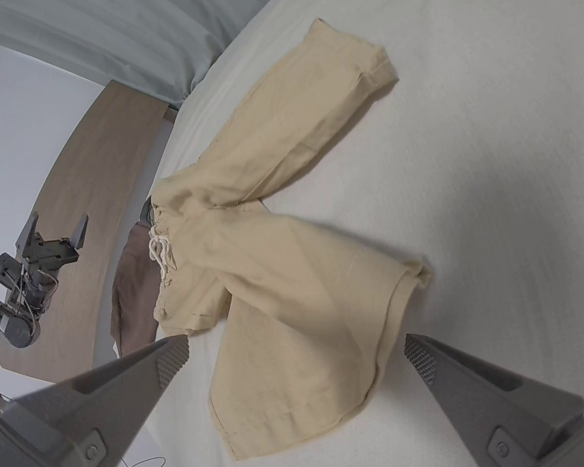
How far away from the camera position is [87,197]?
2.639 ft

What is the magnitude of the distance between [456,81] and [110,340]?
115.3 cm

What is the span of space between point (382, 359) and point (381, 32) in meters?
0.254

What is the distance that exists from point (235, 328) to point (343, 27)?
0.333 metres

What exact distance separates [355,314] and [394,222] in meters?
0.055

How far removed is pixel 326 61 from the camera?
202 mm

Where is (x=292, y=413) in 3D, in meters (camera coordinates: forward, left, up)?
(0.122, 0.000, -0.111)

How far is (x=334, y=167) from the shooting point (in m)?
0.167

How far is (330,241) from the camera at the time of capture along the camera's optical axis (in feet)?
0.387

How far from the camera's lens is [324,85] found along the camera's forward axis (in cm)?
15.3

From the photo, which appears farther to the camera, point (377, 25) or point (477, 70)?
point (377, 25)

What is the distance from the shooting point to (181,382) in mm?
269

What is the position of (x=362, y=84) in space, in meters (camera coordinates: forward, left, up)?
(0.137, -0.048, 0.101)

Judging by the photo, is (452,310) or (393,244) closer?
(452,310)

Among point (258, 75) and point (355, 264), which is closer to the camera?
point (355, 264)

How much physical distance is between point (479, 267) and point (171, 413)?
406 millimetres

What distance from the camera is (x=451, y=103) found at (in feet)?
0.347

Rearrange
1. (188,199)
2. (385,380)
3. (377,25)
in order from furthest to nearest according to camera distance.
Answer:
(188,199) → (377,25) → (385,380)

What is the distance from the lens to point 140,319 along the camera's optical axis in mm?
427

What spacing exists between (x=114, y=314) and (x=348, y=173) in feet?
1.983

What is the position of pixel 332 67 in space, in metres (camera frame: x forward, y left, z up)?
(0.187, -0.038, 0.155)

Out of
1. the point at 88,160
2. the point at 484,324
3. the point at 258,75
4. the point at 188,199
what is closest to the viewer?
the point at 484,324

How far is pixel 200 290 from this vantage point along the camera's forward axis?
0.279 meters
